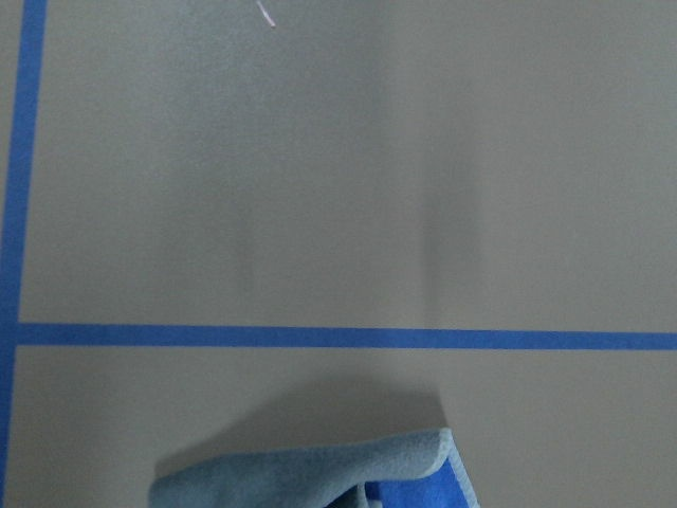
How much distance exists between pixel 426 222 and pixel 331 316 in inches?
3.10

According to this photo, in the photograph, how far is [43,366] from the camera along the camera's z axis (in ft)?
0.805

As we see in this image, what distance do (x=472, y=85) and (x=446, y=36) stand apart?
3.2cm

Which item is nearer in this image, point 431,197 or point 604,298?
point 431,197

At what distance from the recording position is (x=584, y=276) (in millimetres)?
310

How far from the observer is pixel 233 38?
26.5 cm

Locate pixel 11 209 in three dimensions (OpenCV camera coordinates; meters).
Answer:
(-0.164, -0.022, 0.243)

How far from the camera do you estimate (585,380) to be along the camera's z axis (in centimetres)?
31.0

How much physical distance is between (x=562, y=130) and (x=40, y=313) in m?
0.316

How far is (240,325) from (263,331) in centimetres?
1.3

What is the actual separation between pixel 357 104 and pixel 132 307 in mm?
165

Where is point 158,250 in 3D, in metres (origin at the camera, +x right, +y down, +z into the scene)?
(-0.095, -0.001, 0.257)

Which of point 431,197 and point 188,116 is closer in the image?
point 188,116

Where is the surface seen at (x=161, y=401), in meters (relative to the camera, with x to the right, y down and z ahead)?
(-0.093, 0.079, 0.257)

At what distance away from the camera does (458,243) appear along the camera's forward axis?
0.957 feet

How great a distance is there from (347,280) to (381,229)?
0.118 feet

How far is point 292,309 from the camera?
0.889 ft

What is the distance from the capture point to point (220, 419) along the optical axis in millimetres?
263

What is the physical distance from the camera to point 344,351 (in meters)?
0.277

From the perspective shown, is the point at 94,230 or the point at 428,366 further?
the point at 428,366

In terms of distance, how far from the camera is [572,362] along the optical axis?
30.8cm
